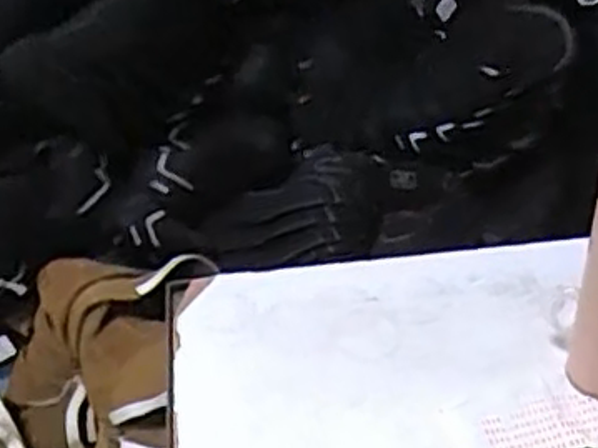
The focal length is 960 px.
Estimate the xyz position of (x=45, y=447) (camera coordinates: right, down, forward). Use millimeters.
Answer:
(-438, 391, 1752)

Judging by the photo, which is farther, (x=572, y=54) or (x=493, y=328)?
(x=572, y=54)

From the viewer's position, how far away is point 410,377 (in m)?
0.871

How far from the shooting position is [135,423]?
4.848 feet

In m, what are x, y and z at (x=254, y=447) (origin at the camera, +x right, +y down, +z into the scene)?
(-0.037, 0.186, 0.809)

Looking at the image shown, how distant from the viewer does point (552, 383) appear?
2.763 feet

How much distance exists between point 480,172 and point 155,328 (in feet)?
2.175

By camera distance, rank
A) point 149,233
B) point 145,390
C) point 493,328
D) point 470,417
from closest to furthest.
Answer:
point 470,417 < point 493,328 < point 145,390 < point 149,233

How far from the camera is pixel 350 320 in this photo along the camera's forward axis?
36.63 inches

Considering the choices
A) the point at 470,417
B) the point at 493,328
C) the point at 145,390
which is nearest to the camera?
the point at 470,417

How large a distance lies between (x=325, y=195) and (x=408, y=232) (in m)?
0.153

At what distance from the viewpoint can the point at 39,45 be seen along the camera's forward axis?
63.83 inches

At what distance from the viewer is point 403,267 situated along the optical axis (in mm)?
1010

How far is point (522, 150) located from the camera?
1783mm

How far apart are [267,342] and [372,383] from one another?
111mm

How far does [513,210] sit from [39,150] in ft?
2.870

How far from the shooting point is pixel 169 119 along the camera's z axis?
1.756 metres

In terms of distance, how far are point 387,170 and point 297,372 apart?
2.426ft

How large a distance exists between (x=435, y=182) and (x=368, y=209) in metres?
0.121

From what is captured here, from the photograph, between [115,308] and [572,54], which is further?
[572,54]

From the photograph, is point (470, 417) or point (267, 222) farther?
point (267, 222)

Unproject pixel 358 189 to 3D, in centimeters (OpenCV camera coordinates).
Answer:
(10.1, -5.8, 160.6)

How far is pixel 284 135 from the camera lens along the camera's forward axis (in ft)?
6.074
